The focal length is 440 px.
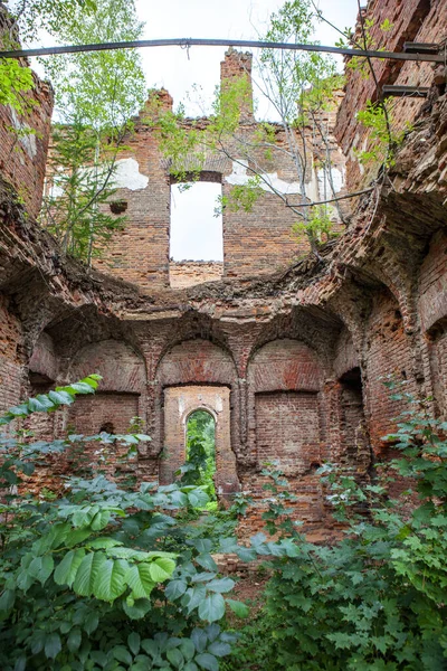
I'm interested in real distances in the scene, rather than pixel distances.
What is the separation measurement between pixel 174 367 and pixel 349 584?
6.19m

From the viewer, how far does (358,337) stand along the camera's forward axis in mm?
7242

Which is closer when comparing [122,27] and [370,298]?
[370,298]

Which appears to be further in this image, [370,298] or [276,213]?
[276,213]

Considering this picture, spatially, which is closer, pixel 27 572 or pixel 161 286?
pixel 27 572

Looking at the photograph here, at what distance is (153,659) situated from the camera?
236 cm

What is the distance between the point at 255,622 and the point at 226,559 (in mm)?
2516

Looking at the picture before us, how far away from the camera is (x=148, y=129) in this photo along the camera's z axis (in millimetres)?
11148

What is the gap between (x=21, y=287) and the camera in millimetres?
6391

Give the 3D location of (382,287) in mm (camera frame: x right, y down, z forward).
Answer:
(2413, -720, 6672)

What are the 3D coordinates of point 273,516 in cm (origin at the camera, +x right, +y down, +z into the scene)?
(39, 141, 344)

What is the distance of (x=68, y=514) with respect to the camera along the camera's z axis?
7.42ft

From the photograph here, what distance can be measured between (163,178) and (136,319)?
13.5 ft

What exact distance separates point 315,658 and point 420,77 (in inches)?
266

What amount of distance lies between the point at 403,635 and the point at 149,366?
22.1ft

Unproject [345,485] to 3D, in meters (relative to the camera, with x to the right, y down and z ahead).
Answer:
(1.00, 1.23, 3.59)

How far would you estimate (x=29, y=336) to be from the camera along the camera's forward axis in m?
6.85

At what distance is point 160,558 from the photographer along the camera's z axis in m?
1.98

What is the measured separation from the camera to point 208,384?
361 inches

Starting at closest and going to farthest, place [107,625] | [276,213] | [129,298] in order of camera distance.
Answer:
1. [107,625]
2. [129,298]
3. [276,213]

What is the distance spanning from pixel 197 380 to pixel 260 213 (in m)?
4.38

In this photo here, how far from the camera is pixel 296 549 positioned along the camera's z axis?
2459 millimetres

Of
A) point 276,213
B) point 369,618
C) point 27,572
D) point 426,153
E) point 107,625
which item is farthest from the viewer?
point 276,213
